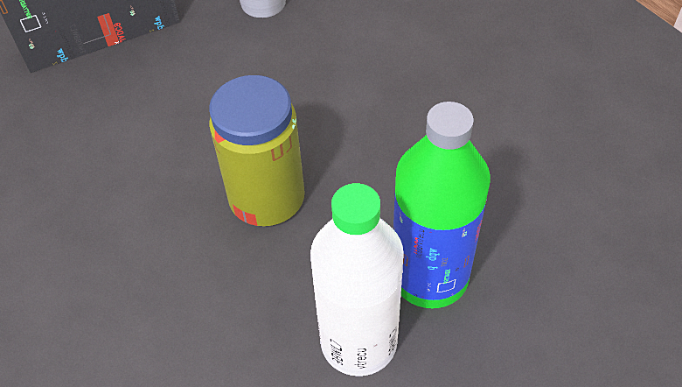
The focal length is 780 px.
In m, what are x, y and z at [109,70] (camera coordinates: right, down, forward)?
(-0.244, -0.129, 0.825)

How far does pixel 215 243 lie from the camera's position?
69.6 cm

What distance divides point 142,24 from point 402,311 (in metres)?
0.430

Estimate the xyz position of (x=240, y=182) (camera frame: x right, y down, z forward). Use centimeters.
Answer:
(-8.3, -0.9, 64.9)

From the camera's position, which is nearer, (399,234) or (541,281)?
(399,234)

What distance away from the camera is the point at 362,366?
605mm

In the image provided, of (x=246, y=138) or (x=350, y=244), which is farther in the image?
(x=246, y=138)

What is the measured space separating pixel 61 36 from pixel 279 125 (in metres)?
0.332

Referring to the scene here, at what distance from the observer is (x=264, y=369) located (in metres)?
0.626

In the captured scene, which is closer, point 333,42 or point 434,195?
point 434,195

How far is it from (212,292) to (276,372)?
9.3 cm

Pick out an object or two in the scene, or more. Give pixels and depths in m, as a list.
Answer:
- bottle [440,207]: 0.537 m
- jar [258,149]: 0.613 m

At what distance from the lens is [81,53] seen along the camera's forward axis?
0.836 m

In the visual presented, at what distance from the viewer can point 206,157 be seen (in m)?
0.753

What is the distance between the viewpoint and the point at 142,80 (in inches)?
32.07

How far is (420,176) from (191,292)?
0.245m

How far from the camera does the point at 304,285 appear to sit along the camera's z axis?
669mm

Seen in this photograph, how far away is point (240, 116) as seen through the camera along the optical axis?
0.610 m
